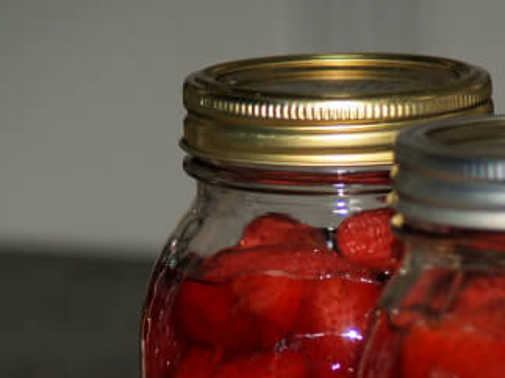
Q: Find the distance between the gold metal jar lid at pixel (321, 106) and the camera.
A: 29.0 in.
Q: distance camera the surface at (441, 102)
A: 29.5 in.
Q: If I'm looking through this camera, how far away is the surface at (463, 210)?
A: 26.7 in.
Q: What depth would a depth sensor at the camera report for the surface at (268, 221)?
A: 30.0 in.
Q: If you measured straight from the gold metal jar lid at pixel (321, 106) to the surface at (463, 210) with a ruler, what would you get?
A: 2.9 in.
Q: Give me the depth of the surface at (438, 189).
A: 26.8 in.
